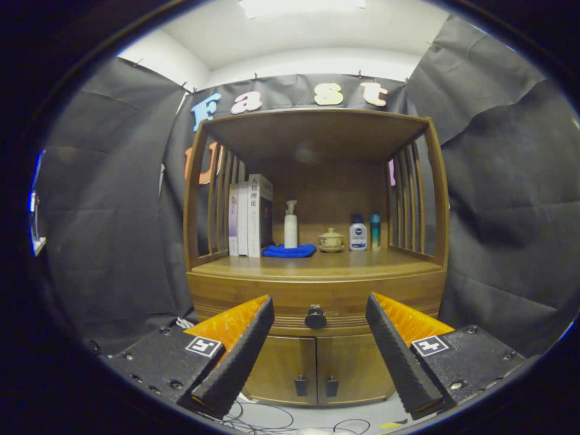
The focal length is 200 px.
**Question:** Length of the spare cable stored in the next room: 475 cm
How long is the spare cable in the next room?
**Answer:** The spare cable is 475 cm long.

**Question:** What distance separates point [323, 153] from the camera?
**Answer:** 621 mm

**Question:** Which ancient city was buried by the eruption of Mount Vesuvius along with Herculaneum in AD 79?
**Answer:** Pompeii was buried by that eruption.

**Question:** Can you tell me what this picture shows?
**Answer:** A wide-angle view past two open gripper jaws shows a wooden cabinet holding books, bottles, a small lidded cup and a blue cloth, with black sheeting and colorful letters behind it.

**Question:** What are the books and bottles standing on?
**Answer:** They are standing on the open shelf of a wooden cabinet.

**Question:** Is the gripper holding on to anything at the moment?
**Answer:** No, it's empty.

